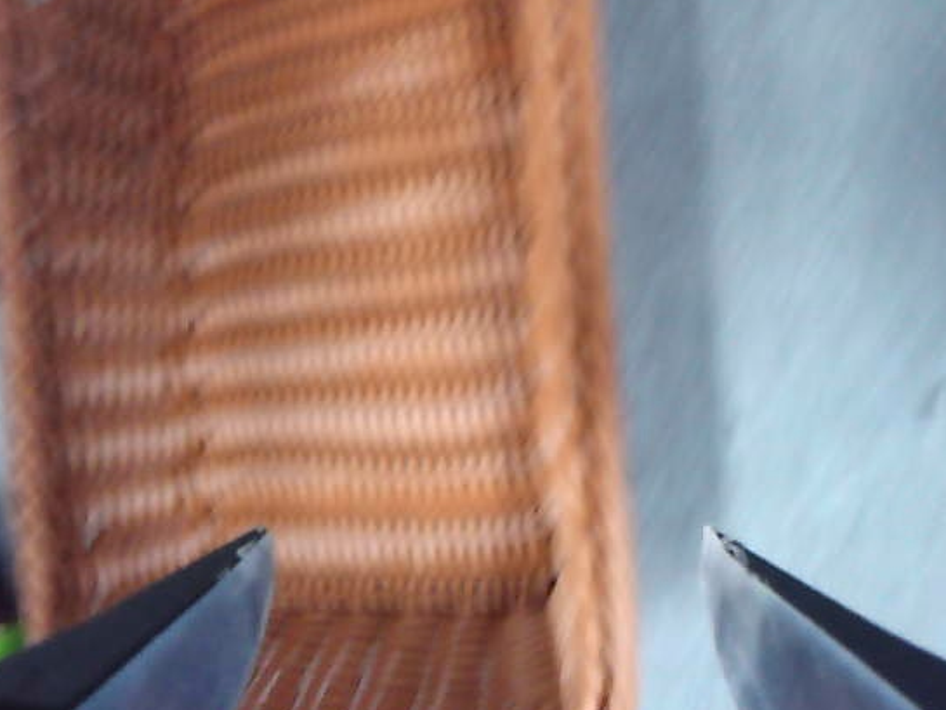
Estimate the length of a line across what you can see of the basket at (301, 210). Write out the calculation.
Actual size ≈ 18.2 cm
Opposite edges: (7, 403), (612, 368)
Size in the image = √((612 − 7)² + (403 − 368)²) = 606 px
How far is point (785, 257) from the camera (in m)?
0.229
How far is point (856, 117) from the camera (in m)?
0.221
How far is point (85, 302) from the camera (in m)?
0.250
